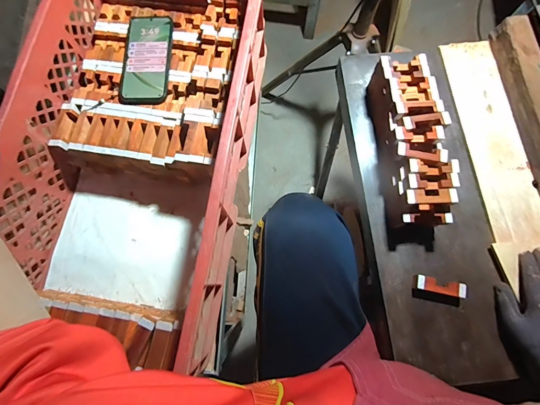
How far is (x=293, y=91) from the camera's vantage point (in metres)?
1.503

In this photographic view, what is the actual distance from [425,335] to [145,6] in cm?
75.5

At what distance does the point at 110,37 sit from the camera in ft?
1.877

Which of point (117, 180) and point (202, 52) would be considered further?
point (117, 180)

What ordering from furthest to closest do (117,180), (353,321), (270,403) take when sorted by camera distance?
1. (117,180)
2. (353,321)
3. (270,403)

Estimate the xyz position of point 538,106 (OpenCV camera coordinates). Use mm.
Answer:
(488, -175, 587)

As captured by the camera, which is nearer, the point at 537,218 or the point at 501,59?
the point at 537,218

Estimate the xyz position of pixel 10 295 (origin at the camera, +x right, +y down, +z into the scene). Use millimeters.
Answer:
(-260, 93, 323)

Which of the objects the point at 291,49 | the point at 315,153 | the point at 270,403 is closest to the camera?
the point at 270,403

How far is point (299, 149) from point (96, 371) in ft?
4.228

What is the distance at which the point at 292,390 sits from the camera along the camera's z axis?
289 millimetres

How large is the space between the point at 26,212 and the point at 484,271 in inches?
29.80

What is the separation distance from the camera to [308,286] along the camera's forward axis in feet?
1.544

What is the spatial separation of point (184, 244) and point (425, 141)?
0.443 meters

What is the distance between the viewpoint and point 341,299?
475mm

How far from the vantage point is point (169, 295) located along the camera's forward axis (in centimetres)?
54.9

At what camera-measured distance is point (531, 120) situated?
59.3 cm

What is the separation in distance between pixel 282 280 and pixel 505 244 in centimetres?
40.1

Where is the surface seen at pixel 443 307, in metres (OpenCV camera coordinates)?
(0.292, 0.178, 0.544)

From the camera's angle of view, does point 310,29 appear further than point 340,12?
No

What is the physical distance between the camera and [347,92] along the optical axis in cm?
64.5

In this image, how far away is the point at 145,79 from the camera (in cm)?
53.7

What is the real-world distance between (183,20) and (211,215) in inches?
15.51
